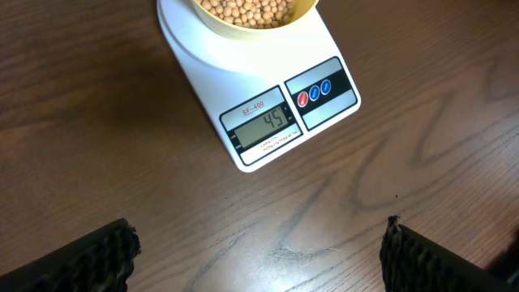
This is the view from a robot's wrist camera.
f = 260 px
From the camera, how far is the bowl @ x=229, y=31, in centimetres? 20 centimetres
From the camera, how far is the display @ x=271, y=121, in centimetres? 25 centimetres
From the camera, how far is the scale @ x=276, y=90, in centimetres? 26 centimetres
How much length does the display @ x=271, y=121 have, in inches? 2 inches
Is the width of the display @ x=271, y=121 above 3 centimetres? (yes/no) No
